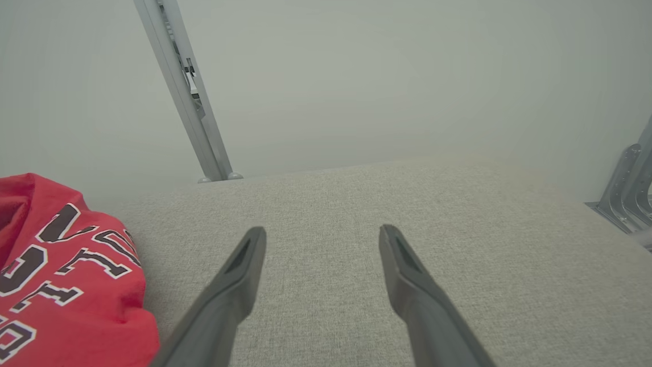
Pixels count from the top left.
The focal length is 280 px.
(1) i need the depth for the spot at pixel (485, 335)
Solution: 166 millimeters.
(2) What's the depth of the spot at pixel (98, 240) in this frame?
Solution: 202 millimeters.
(3) Which one is deeper in the image, the spot at pixel (476, 217) or the spot at pixel (377, 7)?
Solution: The spot at pixel (377, 7).
(4) Order the spot at pixel (486, 219) and the spot at pixel (156, 3) by distance to the camera: which is closest?
Solution: The spot at pixel (486, 219).
